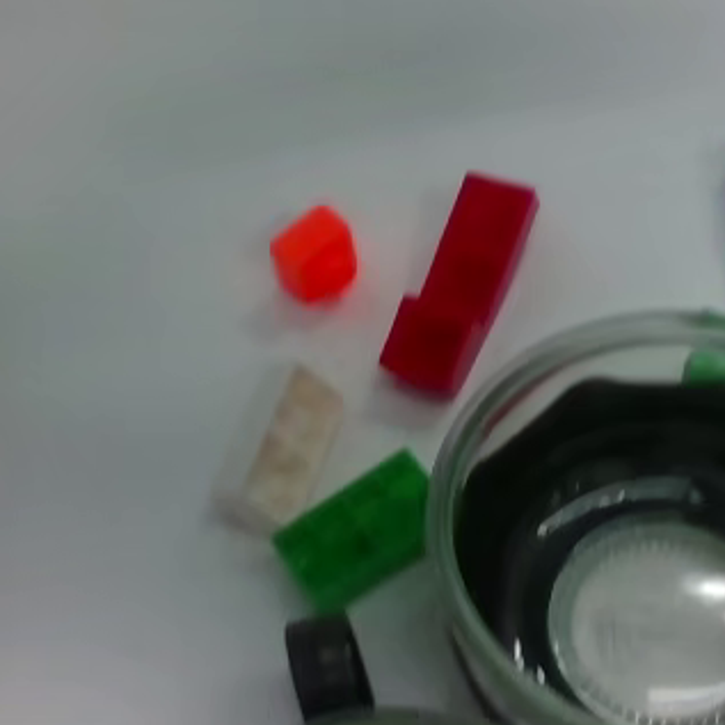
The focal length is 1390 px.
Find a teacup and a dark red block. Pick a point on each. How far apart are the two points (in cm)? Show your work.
Teacup: pixel (694, 568), depth ≈ 25.4 cm
Dark red block: pixel (460, 282), depth ≈ 28.8 cm
Offset across the image ≈ 6.5 cm
Depth offset = 28.8 - 25.4 = 3.4 cm
Distance = √(offset across the image² + depth offset²) = √(6.5² + 3.4²) = 7.3 cm
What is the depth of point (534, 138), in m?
0.316
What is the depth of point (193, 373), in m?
0.299
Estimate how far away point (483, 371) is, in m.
0.286
